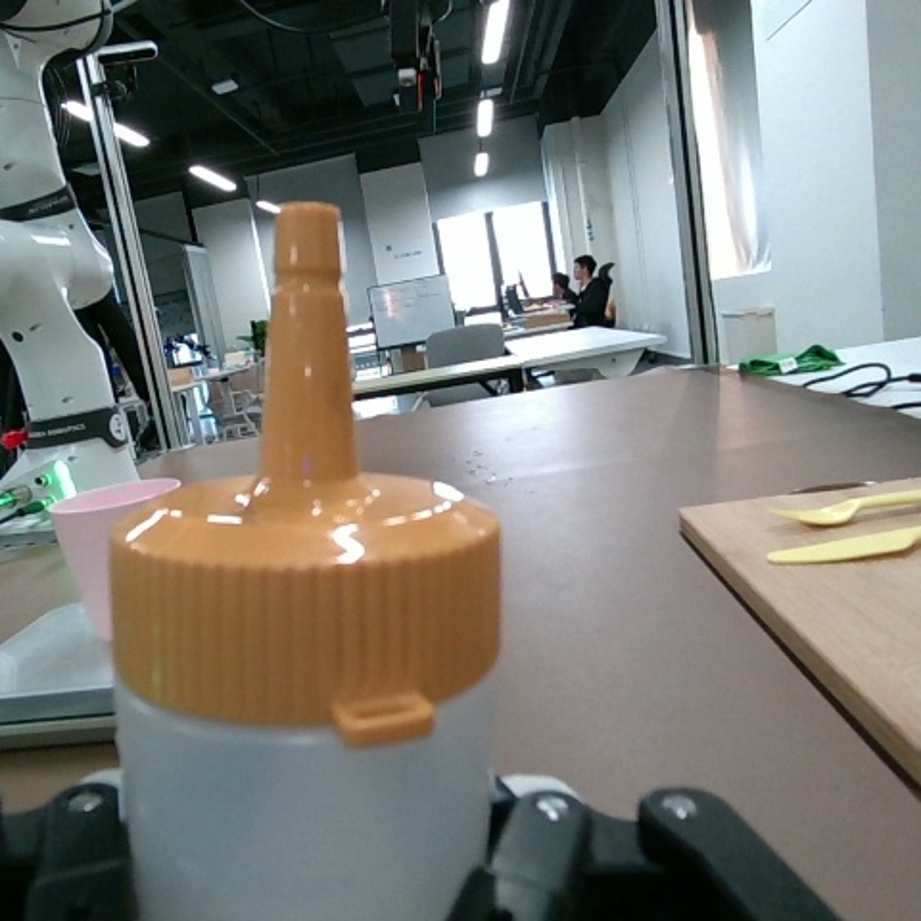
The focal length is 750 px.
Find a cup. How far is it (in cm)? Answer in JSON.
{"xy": [85, 519], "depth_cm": 39.9}
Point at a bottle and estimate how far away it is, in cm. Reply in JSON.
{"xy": [307, 605], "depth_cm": 7.8}
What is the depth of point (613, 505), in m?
0.676
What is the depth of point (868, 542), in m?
0.427
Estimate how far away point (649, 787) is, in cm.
28.8
